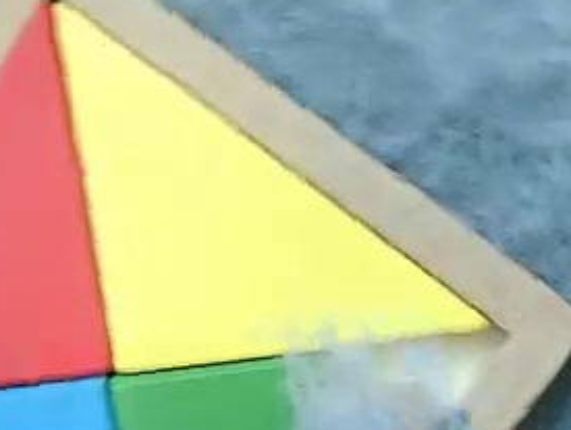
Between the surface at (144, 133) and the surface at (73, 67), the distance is 1.7 centimeters.
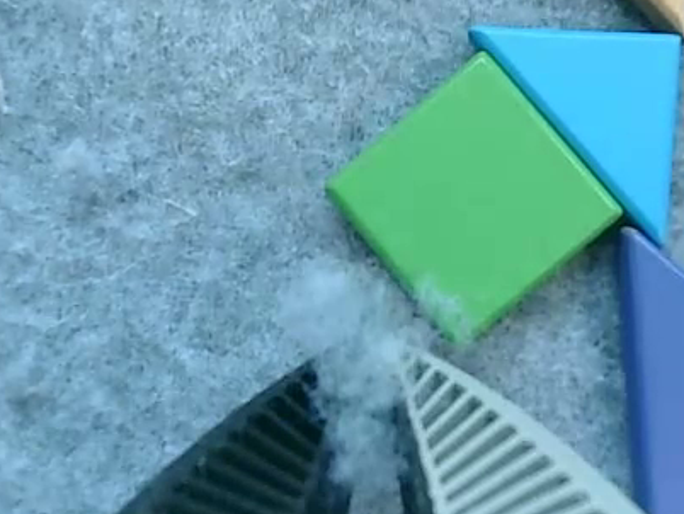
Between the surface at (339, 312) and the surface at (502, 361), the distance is 2.9 centimeters.
